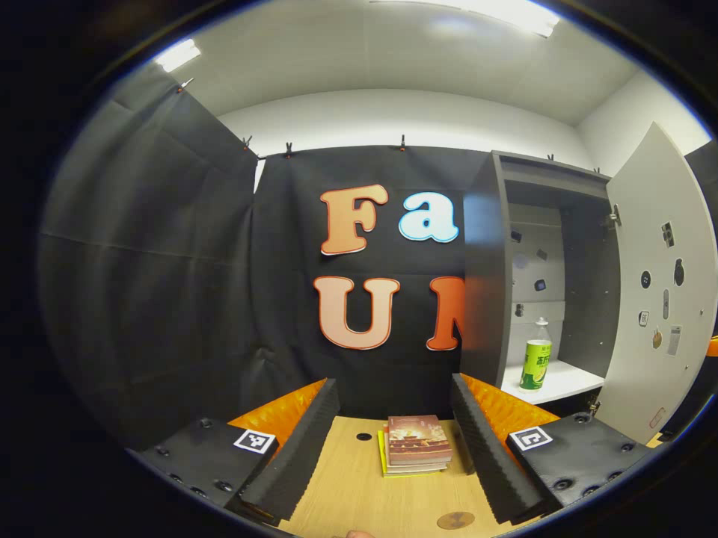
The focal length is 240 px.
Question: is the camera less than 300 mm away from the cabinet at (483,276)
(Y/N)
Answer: N

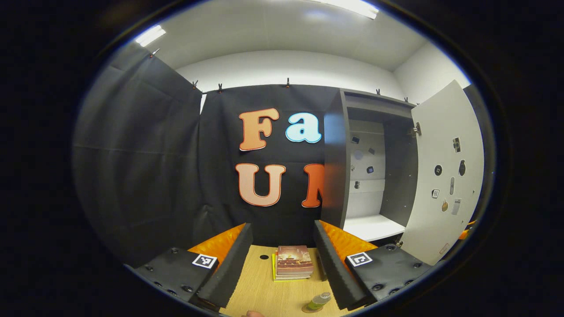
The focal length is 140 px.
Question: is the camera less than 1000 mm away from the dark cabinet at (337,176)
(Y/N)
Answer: Y

